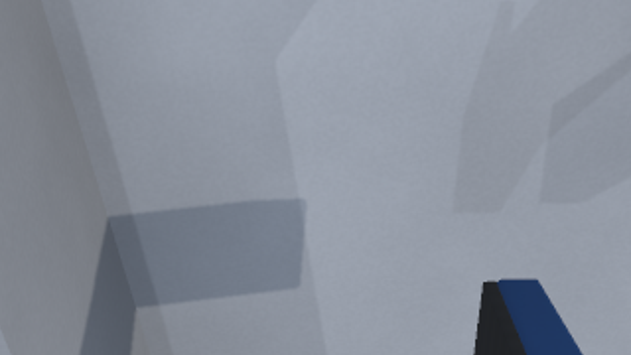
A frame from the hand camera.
The spot at 306,322 is at a depth of seventeen centimetres.
In terms of distance to the camera, between the spot at 204,332 and the spot at 54,38 the larger belongs to the spot at 204,332.
Seen from the camera, the spot at 117,64 lies at a depth of fourteen centimetres.
From the viewpoint of this photo, the spot at 367,330 is seventeen centimetres away.
In camera coordinates, the spot at 202,344 has a depth of seventeen centimetres.
Seen from the camera, the spot at 300,296 lies at a depth of sixteen centimetres.
The direct distance between the spot at 306,322 and the spot at 367,330 works out to one centimetre.
